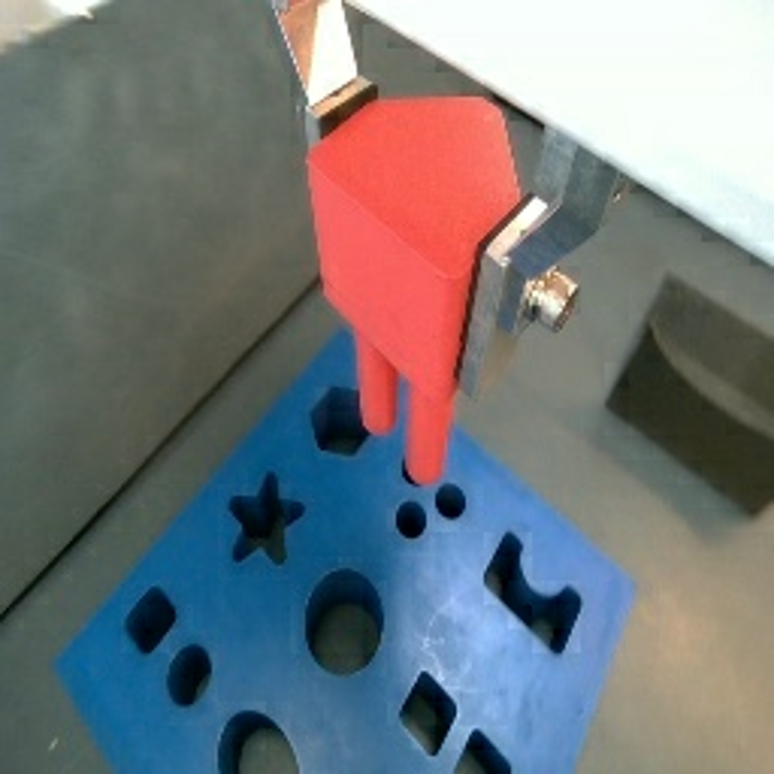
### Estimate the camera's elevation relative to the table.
About 12.4 inches.

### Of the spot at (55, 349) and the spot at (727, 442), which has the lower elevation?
The spot at (727, 442).

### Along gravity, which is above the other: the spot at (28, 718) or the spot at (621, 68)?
The spot at (621, 68).

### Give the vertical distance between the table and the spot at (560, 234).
About 9.8 inches.

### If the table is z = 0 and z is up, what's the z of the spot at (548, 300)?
About 9.2 inches.

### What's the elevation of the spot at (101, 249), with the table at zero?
About 3.6 inches.

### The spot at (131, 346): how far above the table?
About 2.0 inches.

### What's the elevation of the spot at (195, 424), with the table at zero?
About 0.0 inches.

